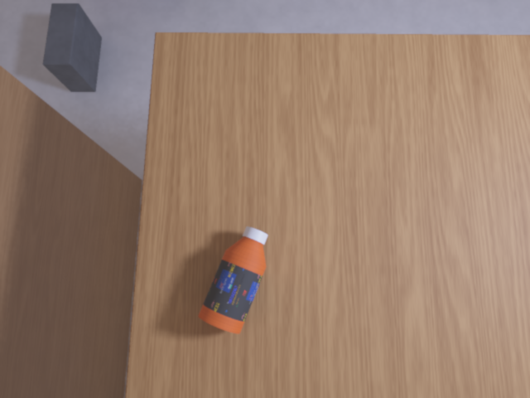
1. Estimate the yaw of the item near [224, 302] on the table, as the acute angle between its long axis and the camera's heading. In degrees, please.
24
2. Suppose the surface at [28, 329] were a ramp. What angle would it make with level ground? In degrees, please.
90
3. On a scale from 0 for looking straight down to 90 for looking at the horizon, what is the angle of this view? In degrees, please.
12
